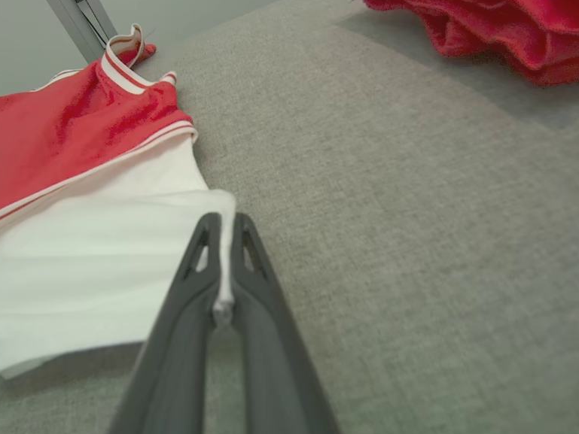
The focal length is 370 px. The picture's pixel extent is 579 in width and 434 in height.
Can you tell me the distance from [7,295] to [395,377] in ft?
0.454

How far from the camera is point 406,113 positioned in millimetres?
169

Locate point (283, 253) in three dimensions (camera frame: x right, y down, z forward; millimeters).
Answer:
(-2, 13, 134)

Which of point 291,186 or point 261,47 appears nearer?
point 291,186

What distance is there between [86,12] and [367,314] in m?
0.660

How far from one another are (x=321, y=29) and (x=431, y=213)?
0.167 m

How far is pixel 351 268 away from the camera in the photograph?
127 mm

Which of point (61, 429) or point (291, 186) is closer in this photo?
point (61, 429)

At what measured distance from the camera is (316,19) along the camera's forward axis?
0.852 feet

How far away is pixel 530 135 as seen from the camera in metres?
0.148

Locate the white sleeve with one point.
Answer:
(223,238)

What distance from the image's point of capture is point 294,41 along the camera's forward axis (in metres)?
0.244

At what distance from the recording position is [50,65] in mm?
558

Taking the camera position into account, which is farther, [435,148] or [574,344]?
[435,148]

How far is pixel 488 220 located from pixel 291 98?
0.111 meters

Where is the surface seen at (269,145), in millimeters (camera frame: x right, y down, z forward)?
(-10, -34, 174)

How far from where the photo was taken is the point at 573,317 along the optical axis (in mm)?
107

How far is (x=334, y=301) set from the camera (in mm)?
121
